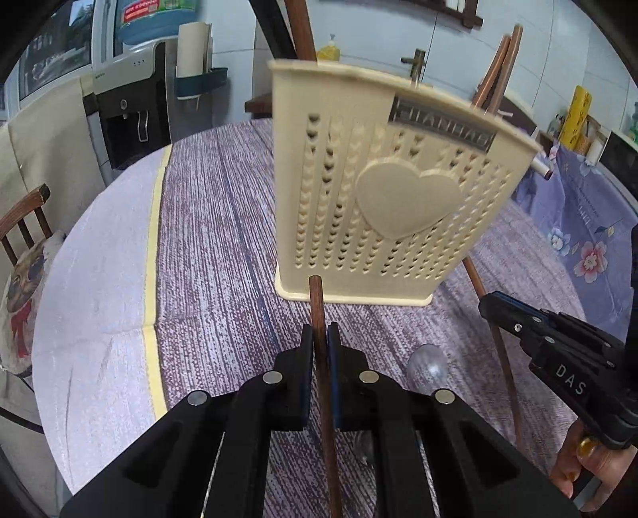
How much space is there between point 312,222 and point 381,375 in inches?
3.26

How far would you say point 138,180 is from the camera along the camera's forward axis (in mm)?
262

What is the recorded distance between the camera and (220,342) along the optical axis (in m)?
0.152

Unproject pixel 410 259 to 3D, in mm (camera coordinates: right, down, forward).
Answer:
(58, -6, 150)

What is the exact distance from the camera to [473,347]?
0.560ft

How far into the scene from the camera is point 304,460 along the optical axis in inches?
4.34

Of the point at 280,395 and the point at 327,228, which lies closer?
the point at 280,395

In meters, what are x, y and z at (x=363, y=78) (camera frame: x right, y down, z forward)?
(0.016, -0.068, 0.067)

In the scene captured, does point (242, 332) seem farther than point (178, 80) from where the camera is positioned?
No

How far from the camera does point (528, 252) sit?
0.913 ft

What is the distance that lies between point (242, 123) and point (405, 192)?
0.465m

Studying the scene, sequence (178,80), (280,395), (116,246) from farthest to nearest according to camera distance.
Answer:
(178,80)
(116,246)
(280,395)

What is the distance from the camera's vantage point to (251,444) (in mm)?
49

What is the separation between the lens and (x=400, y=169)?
0.320ft

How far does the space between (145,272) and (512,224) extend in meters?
0.514

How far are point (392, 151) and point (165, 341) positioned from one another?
0.597 ft

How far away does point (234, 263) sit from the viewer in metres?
0.197

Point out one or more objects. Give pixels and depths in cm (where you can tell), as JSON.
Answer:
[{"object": "brown wooden chopstick", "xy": [319, 319], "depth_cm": 12.3}, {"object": "metal spoon", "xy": [429, 367], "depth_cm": 14.4}, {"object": "round table", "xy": [120, 247], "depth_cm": 18.8}, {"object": "cream plastic utensil holder", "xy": [391, 199], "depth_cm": 11.1}, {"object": "wooden chair", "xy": [18, 220]}, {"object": "water dispenser", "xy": [132, 108]}]
